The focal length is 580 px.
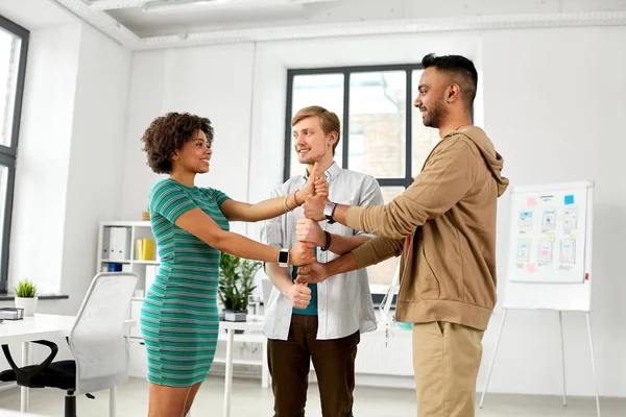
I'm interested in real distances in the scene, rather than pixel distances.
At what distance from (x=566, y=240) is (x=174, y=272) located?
386 centimetres

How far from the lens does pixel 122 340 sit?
10.8 feet

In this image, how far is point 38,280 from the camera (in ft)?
18.2

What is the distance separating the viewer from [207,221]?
6.18 ft

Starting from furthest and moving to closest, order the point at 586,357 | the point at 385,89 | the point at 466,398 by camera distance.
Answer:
1. the point at 385,89
2. the point at 586,357
3. the point at 466,398

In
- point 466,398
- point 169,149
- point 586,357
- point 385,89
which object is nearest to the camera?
point 466,398

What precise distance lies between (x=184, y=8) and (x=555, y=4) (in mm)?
3572

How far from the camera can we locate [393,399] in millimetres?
5023

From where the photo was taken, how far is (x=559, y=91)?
561cm

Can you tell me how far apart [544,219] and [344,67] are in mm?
2982

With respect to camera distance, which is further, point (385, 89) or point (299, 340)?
point (385, 89)

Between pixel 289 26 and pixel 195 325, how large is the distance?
4.81 metres

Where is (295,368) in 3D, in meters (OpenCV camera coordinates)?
(-0.06, 0.60, 2.17)

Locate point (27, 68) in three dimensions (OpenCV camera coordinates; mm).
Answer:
(-2879, -1416, 5840)

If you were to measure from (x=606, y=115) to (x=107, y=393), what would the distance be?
5.15 m

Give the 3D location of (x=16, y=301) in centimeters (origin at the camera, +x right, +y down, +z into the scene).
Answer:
(-190, 60, 370)

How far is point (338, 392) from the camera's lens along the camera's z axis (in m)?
2.08

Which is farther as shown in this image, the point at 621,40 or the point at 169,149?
the point at 621,40

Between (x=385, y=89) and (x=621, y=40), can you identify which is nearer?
(x=621, y=40)

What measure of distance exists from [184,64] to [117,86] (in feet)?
2.53

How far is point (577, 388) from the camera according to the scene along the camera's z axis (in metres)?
5.27

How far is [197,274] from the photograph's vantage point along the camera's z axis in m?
1.90

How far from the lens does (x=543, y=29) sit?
568 cm
